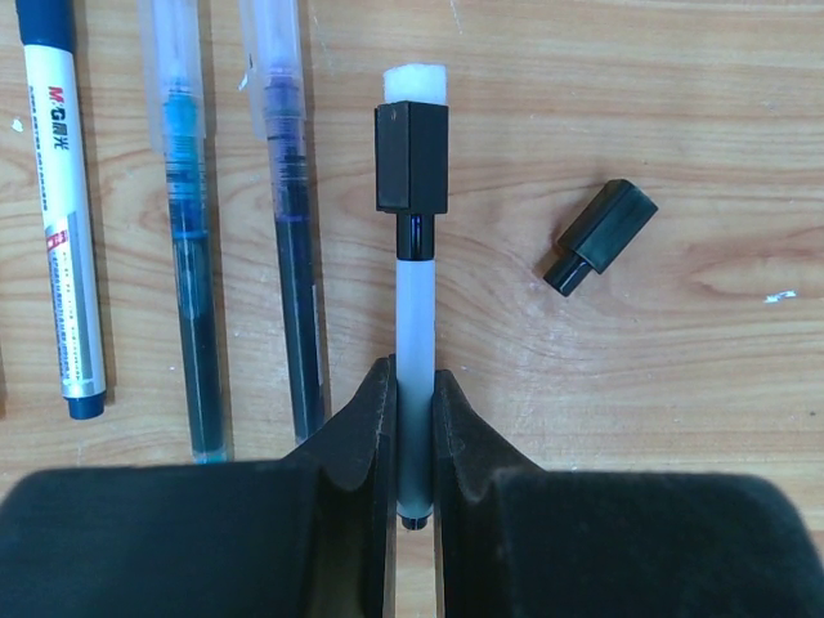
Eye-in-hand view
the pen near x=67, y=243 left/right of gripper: left
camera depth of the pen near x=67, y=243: 13.4 centimeters
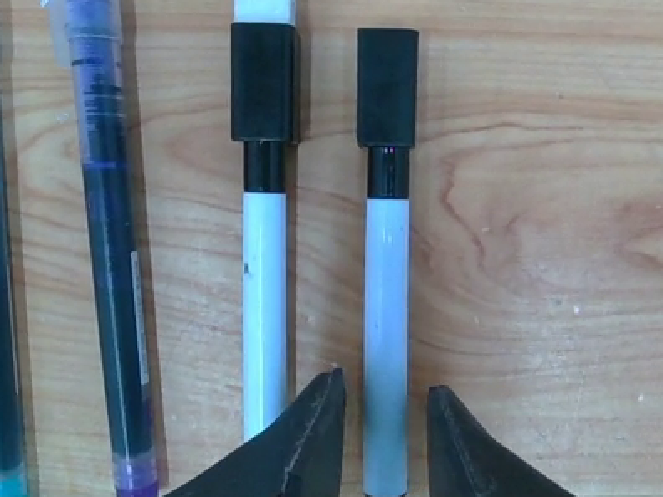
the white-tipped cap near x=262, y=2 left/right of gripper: left
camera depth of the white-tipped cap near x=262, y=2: 12.9 centimeters
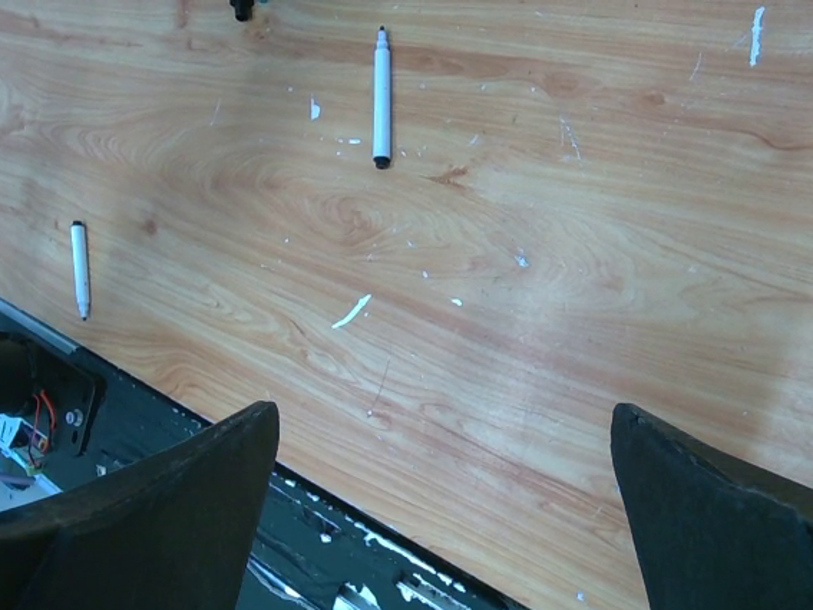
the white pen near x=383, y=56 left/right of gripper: left
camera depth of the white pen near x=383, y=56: 33.1 centimeters
